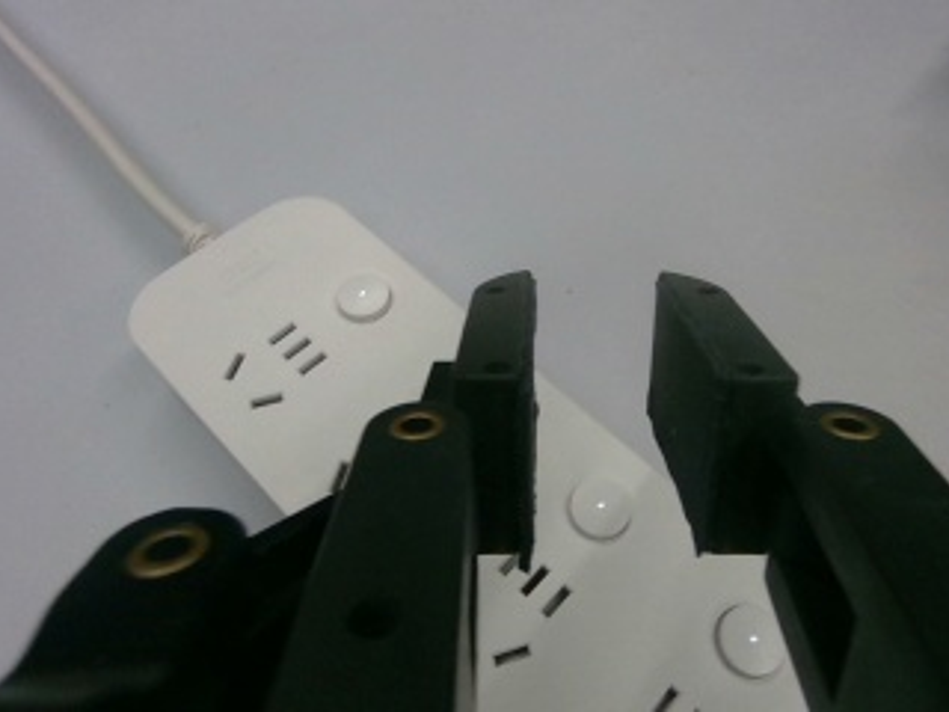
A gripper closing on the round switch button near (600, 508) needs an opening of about 1.4 cm.
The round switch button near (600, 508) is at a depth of 14.9 cm.
